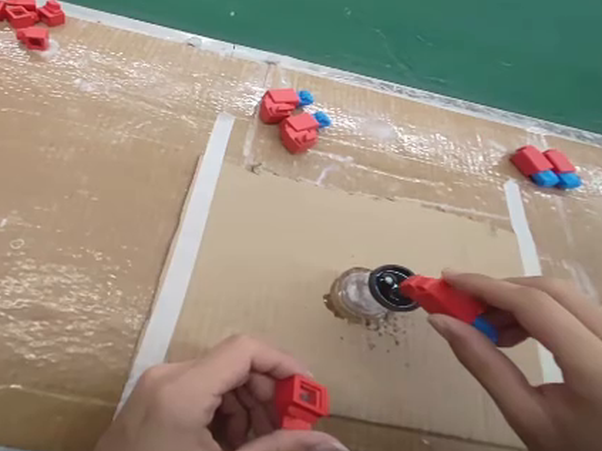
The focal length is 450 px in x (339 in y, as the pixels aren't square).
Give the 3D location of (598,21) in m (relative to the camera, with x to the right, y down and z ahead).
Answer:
(0.461, -0.422, 0.724)

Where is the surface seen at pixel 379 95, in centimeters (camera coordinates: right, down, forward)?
(8.0, -17.2, 45.3)

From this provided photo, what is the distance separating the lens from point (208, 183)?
0.33 metres

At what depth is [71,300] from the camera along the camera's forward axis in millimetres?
275

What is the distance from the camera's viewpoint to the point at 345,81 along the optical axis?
0.44 meters

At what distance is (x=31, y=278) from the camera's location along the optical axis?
0.884 feet

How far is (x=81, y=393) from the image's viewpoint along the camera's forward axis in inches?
10.46

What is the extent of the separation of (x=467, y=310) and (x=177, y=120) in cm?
25.0

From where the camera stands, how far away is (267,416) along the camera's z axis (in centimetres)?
27.2

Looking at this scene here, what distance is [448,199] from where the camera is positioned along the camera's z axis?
42.6cm

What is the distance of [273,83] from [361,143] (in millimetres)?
109

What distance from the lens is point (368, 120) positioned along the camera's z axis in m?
0.43

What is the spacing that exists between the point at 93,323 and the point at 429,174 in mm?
310

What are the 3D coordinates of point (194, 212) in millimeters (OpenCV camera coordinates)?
(-75, -12, 323)

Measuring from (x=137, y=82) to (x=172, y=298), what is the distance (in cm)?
22.5

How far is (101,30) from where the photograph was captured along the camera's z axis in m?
0.35
